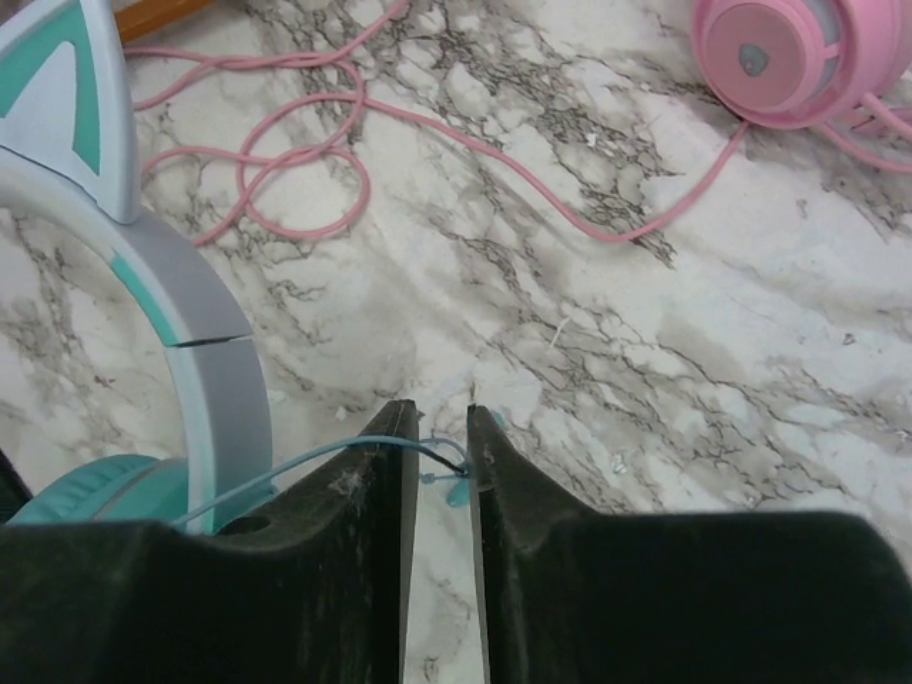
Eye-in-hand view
Against the pink headphones near (790, 63), in depth from the camera, the teal headphones near (67, 128) is closer.
With the teal headphones near (67, 128) as the reference, the pink headphones near (790, 63) lies to the right in the picture.
